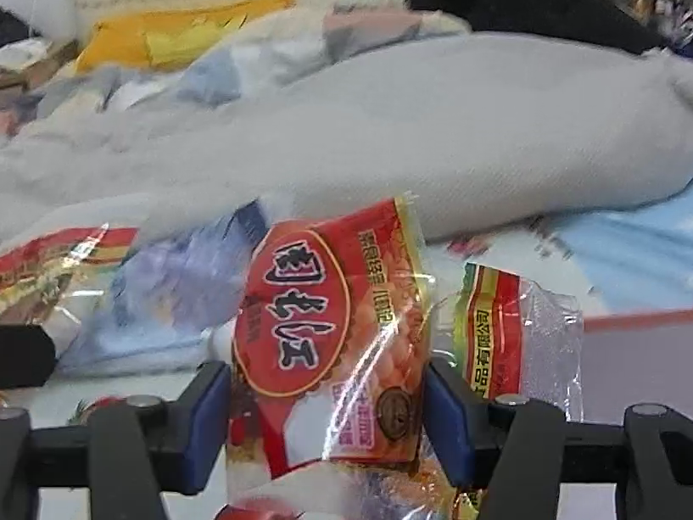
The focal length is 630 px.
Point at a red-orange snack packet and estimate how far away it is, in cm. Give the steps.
Pixel: (333, 321)
Endpoints: (233, 342), (428, 350)
Apparent size = sqrt((428 - 233)^2 + (350 - 342)^2) = 195 px
Real size ≈ 4.5 cm
Distance = focal length * real size / apparent size = 630 * 4.5 / 195 = 14.5 cm
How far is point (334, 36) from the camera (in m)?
1.105
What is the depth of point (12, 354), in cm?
14.9
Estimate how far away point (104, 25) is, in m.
1.869
